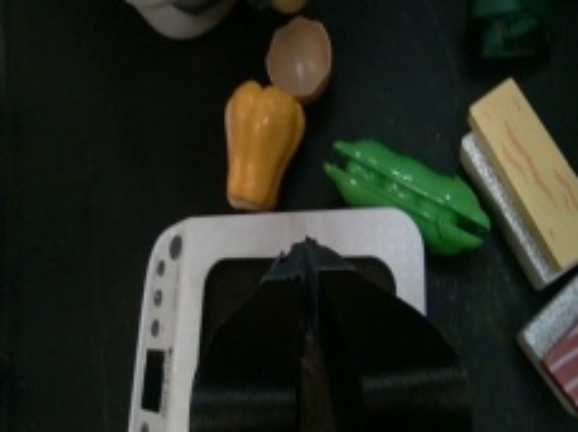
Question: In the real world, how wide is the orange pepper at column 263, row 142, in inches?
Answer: 1.8in

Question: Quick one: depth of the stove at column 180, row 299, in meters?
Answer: 0.262m

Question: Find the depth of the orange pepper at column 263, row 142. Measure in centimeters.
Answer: 24.9cm

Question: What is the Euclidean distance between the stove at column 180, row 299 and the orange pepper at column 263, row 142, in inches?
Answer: 3.7in

